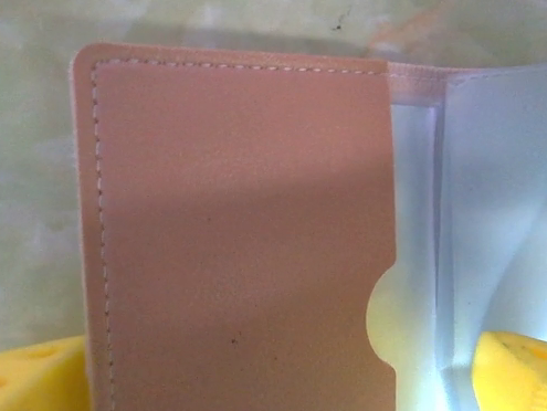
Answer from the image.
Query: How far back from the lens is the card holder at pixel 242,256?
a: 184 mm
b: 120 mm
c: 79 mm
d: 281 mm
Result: c
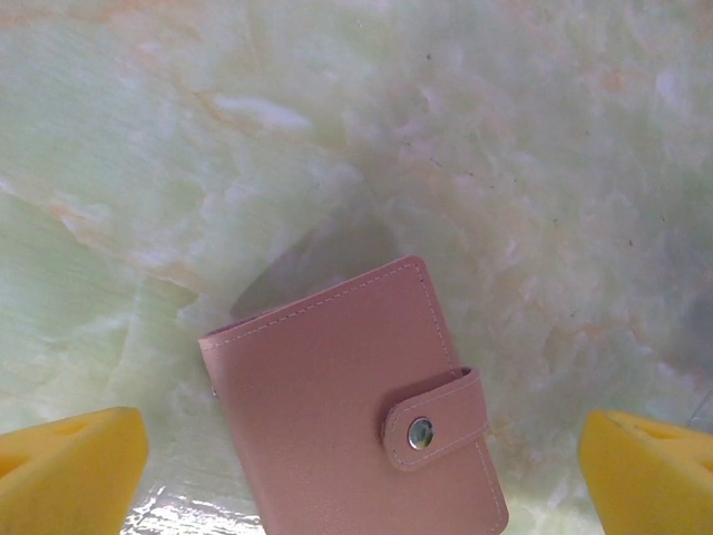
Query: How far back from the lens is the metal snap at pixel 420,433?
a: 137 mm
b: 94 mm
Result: a
